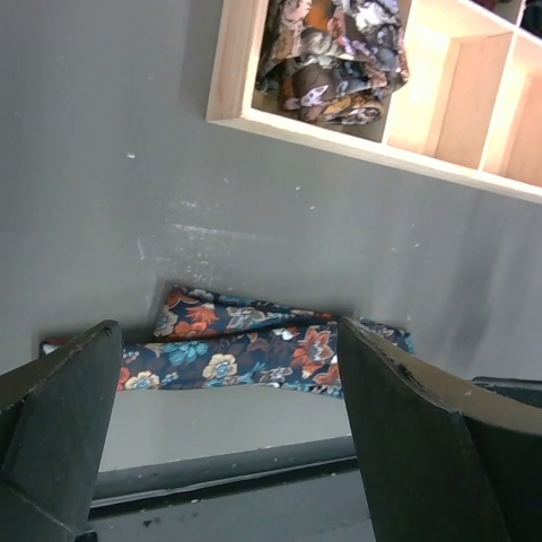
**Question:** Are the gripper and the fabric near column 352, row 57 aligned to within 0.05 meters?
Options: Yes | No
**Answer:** No

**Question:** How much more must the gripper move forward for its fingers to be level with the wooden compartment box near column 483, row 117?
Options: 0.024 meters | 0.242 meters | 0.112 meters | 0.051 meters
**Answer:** 0.242 meters

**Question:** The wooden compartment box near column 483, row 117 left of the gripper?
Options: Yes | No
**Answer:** No

